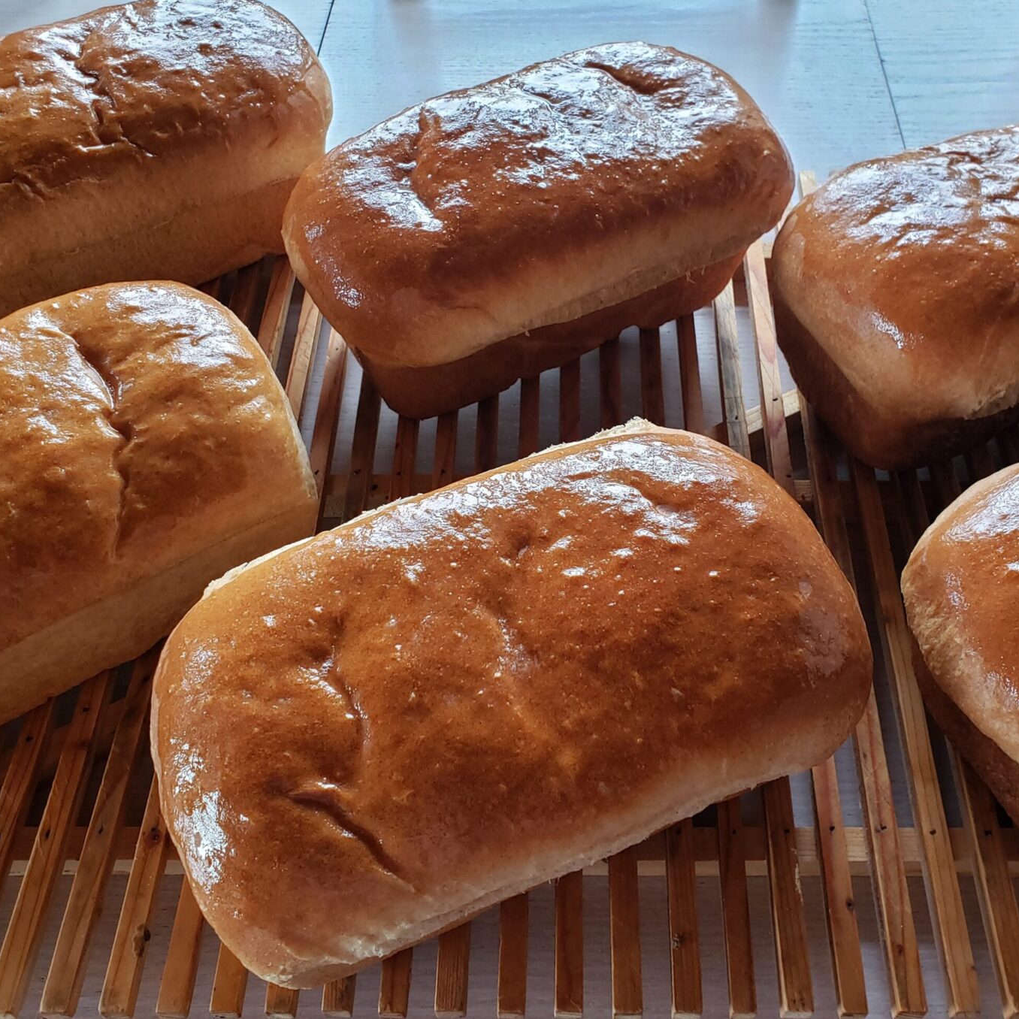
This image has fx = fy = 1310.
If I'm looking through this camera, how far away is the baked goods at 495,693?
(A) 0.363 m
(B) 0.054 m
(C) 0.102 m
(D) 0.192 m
(A) 0.363 m
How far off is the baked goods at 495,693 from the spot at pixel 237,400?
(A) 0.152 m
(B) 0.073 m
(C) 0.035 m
(A) 0.152 m
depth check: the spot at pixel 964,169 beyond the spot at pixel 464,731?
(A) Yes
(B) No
(A) Yes
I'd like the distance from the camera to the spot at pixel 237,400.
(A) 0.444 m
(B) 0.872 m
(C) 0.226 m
(A) 0.444 m
